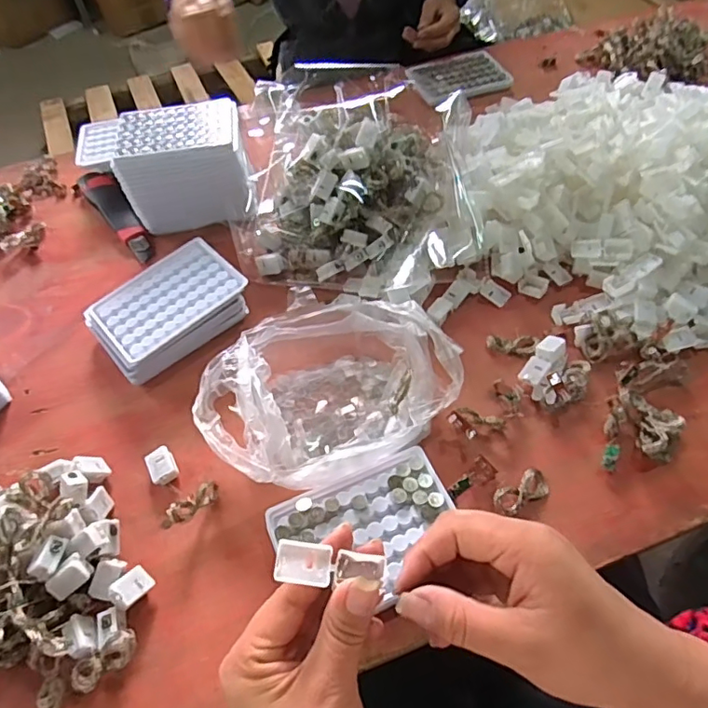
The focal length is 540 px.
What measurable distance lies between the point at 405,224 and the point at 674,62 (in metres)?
0.484

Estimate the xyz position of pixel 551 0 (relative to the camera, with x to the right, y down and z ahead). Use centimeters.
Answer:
(50.5, -90.6, 141.3)

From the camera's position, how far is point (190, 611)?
38.8 centimetres

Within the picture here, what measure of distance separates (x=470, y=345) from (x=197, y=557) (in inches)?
11.73

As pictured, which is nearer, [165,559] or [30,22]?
[165,559]

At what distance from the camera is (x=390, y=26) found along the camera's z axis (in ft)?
3.321

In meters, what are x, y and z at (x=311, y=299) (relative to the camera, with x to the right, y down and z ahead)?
(-0.037, -0.047, 0.476)

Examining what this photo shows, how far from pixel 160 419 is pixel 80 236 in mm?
288

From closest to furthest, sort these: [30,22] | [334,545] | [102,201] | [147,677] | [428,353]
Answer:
[334,545]
[147,677]
[428,353]
[102,201]
[30,22]

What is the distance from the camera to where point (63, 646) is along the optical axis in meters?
0.347

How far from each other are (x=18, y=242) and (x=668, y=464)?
696mm

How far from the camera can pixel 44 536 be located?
384mm

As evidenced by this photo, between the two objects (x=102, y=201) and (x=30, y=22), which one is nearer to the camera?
(x=102, y=201)

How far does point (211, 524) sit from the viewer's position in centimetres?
42.5

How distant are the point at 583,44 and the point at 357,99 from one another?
1.595 feet

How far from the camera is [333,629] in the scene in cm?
25.2

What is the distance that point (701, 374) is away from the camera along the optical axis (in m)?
0.484

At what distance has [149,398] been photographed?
50.3cm

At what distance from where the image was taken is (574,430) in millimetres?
454

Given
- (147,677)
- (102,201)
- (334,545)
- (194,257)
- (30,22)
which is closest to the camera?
(334,545)

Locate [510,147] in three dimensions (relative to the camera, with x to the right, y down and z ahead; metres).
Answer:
(0.172, -0.226, 0.602)

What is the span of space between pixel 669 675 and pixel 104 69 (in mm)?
2272
